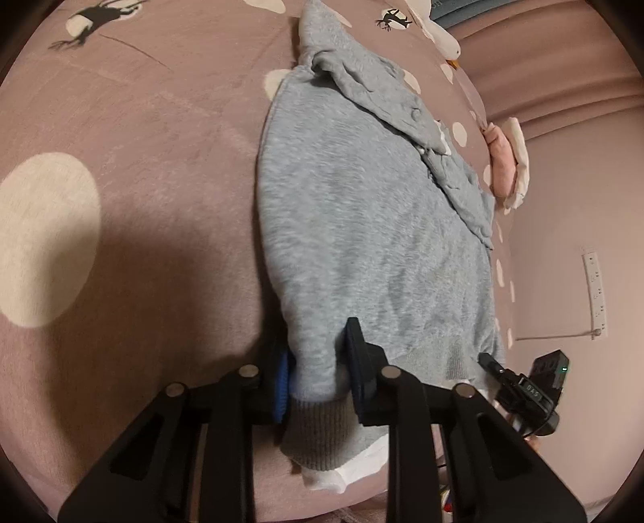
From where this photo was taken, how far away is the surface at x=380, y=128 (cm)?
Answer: Maybe 20.6 cm.
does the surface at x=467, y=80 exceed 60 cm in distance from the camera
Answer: Yes.
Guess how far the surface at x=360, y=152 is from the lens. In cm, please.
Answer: Roughly 17.2 cm.
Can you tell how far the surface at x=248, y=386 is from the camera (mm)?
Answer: Estimated at 71 mm.
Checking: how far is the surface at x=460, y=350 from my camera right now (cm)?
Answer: About 19.2 cm from the camera.
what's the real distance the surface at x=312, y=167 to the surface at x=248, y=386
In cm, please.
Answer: I'd say 11.7 cm.
